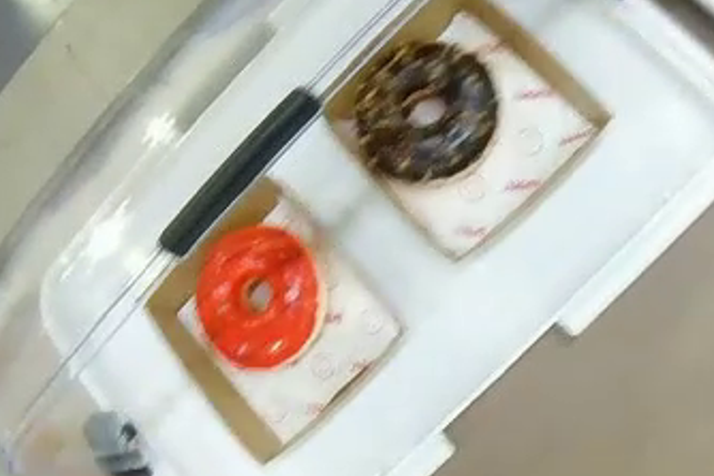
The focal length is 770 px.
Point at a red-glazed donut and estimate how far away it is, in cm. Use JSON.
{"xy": [257, 297], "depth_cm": 50.0}
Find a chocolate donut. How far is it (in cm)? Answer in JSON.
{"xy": [428, 94], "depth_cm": 46.9}
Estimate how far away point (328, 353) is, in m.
0.501
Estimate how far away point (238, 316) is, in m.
0.485
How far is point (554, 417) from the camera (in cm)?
47.4
